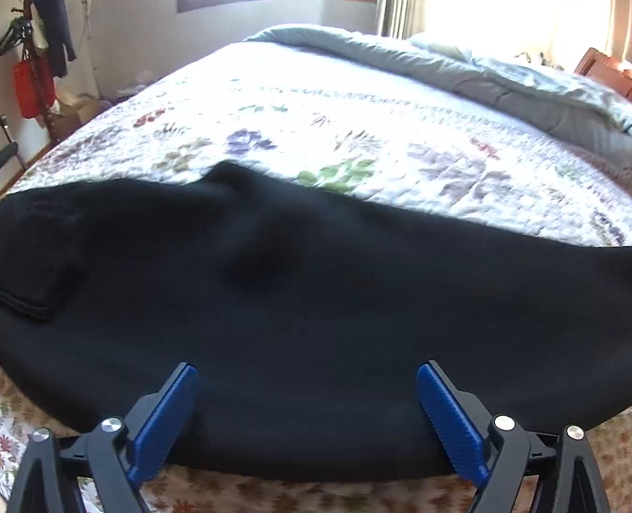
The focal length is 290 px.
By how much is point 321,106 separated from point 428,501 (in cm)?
55.4

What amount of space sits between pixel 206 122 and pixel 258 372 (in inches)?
15.53

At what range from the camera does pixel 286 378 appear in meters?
0.131

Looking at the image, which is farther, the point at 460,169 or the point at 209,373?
the point at 460,169

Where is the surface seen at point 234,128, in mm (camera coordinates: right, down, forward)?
(-112, -181, 365)

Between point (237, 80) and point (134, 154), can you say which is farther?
point (237, 80)

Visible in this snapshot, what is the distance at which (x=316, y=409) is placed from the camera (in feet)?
0.391

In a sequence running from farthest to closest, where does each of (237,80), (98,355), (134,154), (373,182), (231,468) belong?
(237,80), (134,154), (373,182), (98,355), (231,468)

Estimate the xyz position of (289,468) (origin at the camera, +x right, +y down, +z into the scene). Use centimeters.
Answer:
(-1.1, 9.3, 10.1)

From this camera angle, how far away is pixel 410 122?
1.499ft

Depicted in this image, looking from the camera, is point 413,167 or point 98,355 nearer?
point 98,355

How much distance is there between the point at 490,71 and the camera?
64.4cm

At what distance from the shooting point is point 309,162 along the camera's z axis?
12.04 inches

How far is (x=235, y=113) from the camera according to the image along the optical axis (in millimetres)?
419

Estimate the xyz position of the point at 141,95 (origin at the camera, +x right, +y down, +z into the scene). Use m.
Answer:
(-0.467, -0.457, 0.594)

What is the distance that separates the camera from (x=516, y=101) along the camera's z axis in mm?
626

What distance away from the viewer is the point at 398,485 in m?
0.109

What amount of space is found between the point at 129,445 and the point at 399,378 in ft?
0.401

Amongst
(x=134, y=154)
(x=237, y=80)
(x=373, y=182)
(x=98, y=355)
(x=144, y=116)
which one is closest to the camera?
(x=98, y=355)

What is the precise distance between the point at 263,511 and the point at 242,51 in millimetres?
1381

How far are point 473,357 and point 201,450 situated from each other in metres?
0.150

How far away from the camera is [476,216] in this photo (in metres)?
0.259

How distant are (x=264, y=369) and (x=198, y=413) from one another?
4.0 cm
